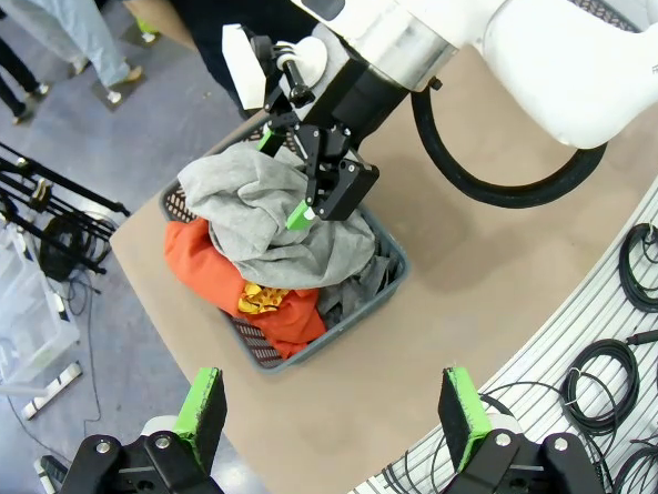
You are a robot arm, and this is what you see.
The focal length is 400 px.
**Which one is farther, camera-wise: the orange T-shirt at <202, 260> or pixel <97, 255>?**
The farther one is pixel <97, 255>.

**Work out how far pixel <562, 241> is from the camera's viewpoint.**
I'd say 0.562 m.

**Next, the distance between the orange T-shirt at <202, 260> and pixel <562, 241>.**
Close to 0.526 m.

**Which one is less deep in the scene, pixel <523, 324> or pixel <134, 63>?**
Pixel <523, 324> is closer to the camera.

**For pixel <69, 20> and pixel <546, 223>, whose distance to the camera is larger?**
That would be pixel <69, 20>.

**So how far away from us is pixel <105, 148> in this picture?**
Around 1.856 m.

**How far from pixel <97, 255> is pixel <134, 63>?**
Around 1.156 m, point to point.

